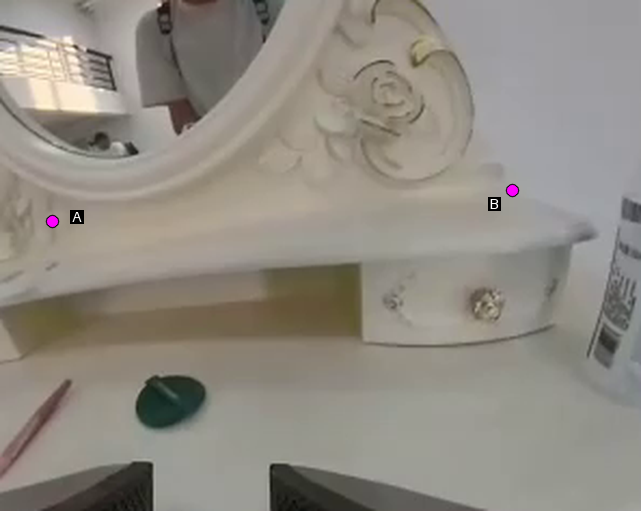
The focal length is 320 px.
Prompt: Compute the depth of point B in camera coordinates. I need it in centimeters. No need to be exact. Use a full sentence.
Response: Along the camera's viewing axis, point B is 34 centimetres out.

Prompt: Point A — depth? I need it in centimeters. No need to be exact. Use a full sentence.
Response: The distance from the camera to point A is 32 centimetres.

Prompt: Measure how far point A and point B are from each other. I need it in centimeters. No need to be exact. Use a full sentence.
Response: The straight-line distance between point A and point B is 53 centimetres.

